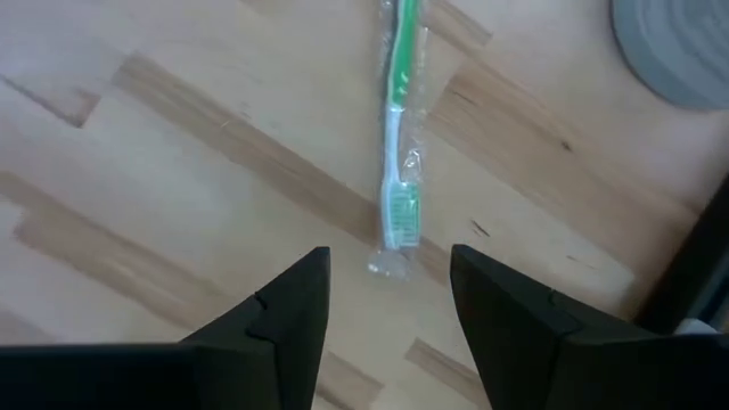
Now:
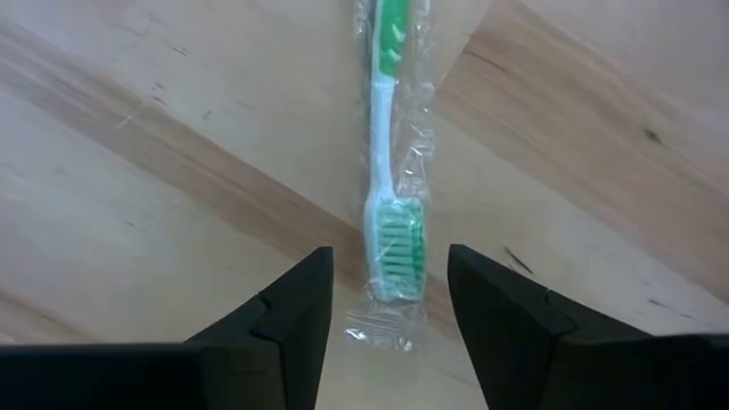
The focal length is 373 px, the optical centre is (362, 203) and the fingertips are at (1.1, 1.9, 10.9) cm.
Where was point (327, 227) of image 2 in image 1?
[352, 200]
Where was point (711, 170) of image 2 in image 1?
[604, 170]
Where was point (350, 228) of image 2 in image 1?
[368, 201]
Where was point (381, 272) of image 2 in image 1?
[391, 229]
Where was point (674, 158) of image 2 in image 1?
[581, 162]
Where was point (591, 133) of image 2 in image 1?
[527, 144]
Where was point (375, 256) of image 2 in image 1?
[387, 219]
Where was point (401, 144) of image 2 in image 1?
[404, 147]
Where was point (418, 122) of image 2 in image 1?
[416, 134]
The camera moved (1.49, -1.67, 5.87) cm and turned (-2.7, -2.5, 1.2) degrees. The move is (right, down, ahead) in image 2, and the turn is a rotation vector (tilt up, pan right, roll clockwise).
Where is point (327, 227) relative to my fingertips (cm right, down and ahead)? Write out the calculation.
In image 1: (352, 200)
Lens distortion: small
Corrected for the turn = (352, 200) rotated by (2.7, 2.5, -1.2) degrees = (368, 182)
Shift in y = 182 - 227 = -45 px
Pixels from centre = 182 - 203 = -21 px
Depth = (focal length * move down - pixels from centre * move ahead) / shift = (373 * (-1.67) - (-21) * 5.87) / (-45) = (-622.91 - (-123.27)) / (-45) = -499.64 / (-45) = 11.1 cm
Right of the camera = (x - centre x) * depth / focal length = (327 - 362) * 11.1 / 373 = -1.0 cm
Down from the camera = (y - centre y) * depth / focal length = (227 - 203) * 11.1 / 373 = 0.7 cm
Offset = (right, down, depth) - fingertips = (-1.0, 0.7, 11.1) - (1.1, 1.9, 10.9) = (-2.1, -1.2, 0.2) cm
Between the fingers? maybe
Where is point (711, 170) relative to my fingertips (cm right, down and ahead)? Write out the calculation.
In image 1: (604, 170)
Lens distortion: small
Corrected for the turn = (604, 170) rotated by (2.7, 2.5, -1.2) degrees = (628, 145)
Shift in x = 628 - 711 = -83 px
Pixels from centre = 628 - 362 = 266 px
Depth = (focal length * move right - pixels from centre * move ahead) / shift = (373 * 1.49 - 266 * 5.87) / (-83) = (555.77 - 1561.42) / (-83) = -1005.65 / (-83) = 12.1 cm
Right of the camera ≈ 11.5 cm
Down from the camera ≈ -1.1 cm
Offset = (right, down, depth) - fingertips = (11.5, -1.1, 12.1) - (1.1, 1.9, 10.9) = (10.4, -3.0, 1.2) cm
Between the fingers? no
